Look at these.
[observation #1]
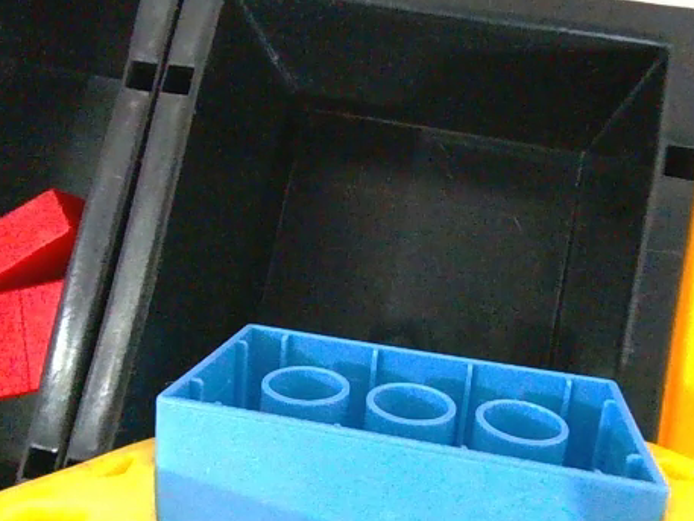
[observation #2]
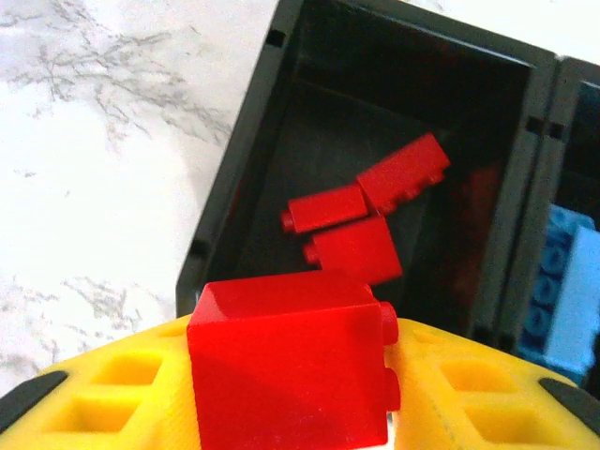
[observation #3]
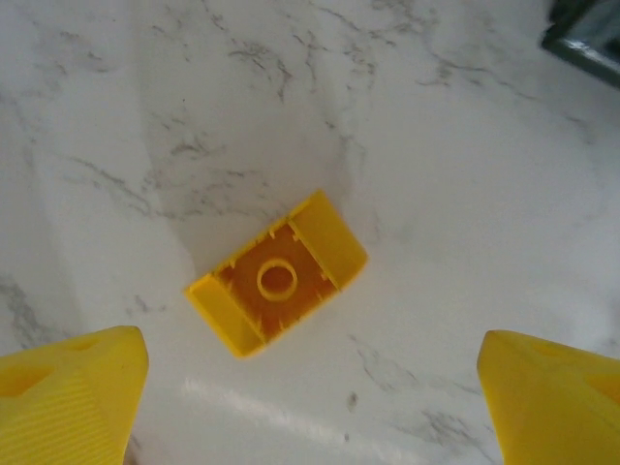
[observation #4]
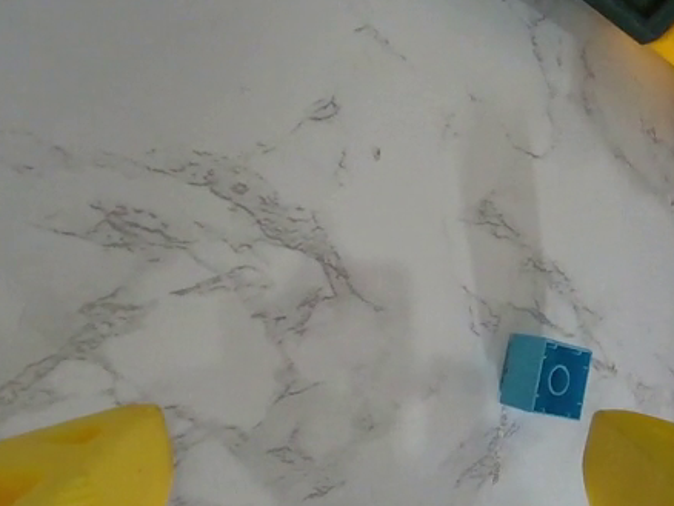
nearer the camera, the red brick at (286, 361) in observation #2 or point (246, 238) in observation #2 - The red brick at (286, 361) in observation #2
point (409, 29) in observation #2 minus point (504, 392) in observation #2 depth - 0.09 metres
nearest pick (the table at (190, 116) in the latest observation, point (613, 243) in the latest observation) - The table at (190, 116) in the latest observation
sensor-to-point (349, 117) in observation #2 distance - 0.22 metres
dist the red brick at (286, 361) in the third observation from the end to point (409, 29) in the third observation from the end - 0.15 metres
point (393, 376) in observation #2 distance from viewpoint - 0.07 metres
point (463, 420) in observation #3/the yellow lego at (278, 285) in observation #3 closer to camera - The yellow lego at (278, 285) in observation #3
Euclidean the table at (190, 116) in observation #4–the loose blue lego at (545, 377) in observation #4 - 0.17 metres
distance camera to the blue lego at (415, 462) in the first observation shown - 0.07 metres
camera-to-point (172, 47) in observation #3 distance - 0.14 metres
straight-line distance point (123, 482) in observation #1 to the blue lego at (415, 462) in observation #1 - 0.04 metres
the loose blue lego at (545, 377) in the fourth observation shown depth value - 0.25 metres
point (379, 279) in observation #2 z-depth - 0.18 metres
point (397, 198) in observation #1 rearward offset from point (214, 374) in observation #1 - 0.12 metres
